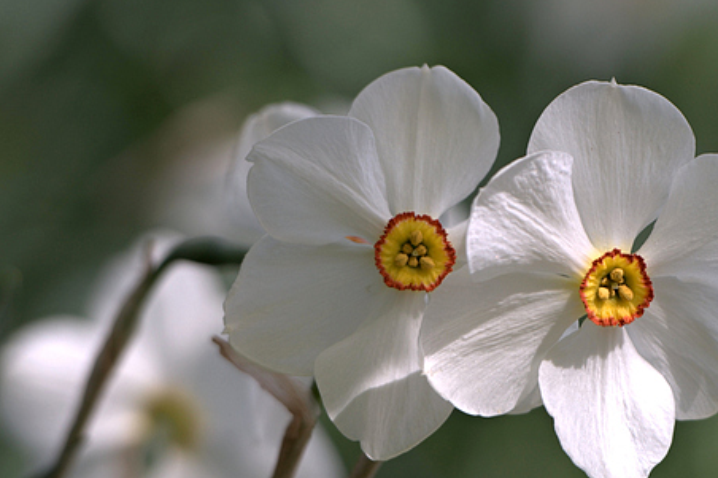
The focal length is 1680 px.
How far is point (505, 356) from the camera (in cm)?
21.7
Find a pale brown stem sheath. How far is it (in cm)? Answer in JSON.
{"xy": [286, 456], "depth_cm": 23.0}
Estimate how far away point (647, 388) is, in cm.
22.0
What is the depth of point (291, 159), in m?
0.218
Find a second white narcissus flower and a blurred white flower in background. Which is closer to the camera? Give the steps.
Second white narcissus flower: at (612, 281), depth: about 22.1 cm
Blurred white flower in background: at (156, 431), depth: about 31.7 cm
Compare the depths: 22.1 < 31.7
Closer: second white narcissus flower
